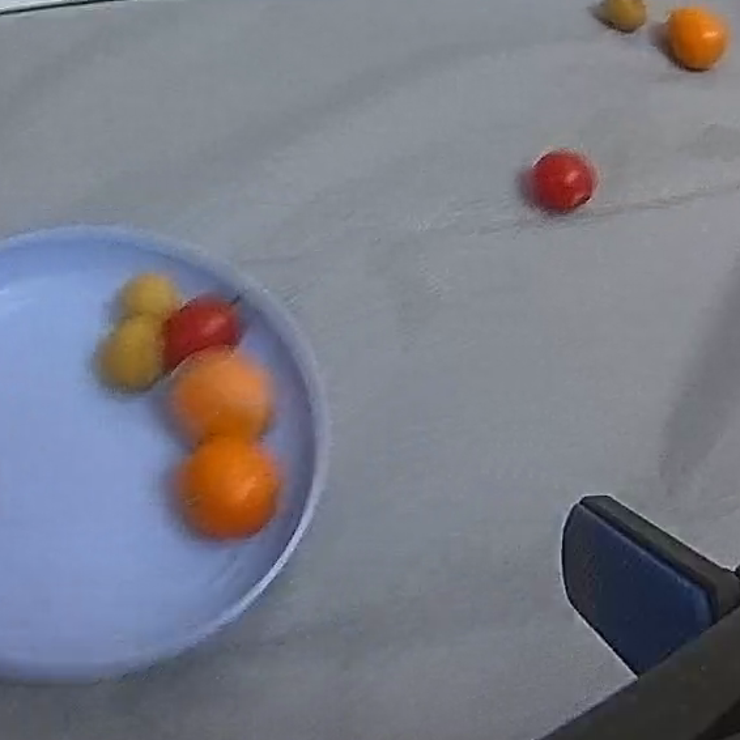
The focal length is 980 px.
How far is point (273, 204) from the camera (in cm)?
46.2
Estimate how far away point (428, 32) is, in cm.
54.4
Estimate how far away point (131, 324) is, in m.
0.389
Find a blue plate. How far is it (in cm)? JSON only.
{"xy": [73, 571], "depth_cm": 34.1}
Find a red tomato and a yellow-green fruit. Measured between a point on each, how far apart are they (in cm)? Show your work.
Red tomato: at (204, 323), depth ≈ 38.7 cm
Yellow-green fruit: at (132, 353), depth ≈ 38.4 cm
Gap across the image ≈ 3.1 cm
Depth gap = 38.7 - 38.4 = 0.3 cm
Distance = √(gap across the image² + depth gap²) = √(3.1² + 0.3²) = 3.1 cm
